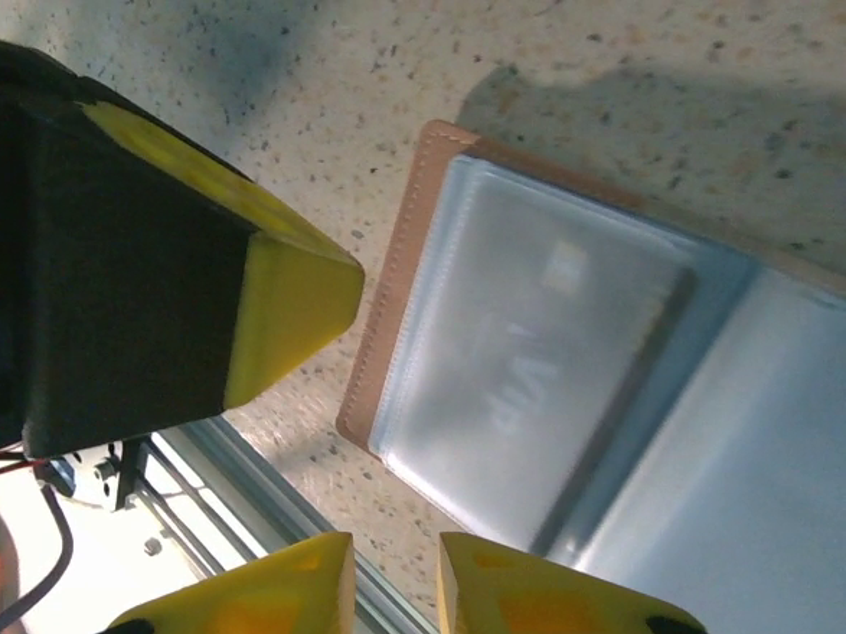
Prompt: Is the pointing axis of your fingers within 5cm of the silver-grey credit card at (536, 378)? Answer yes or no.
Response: yes

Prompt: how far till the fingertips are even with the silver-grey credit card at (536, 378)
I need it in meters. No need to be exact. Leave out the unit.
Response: 0.05

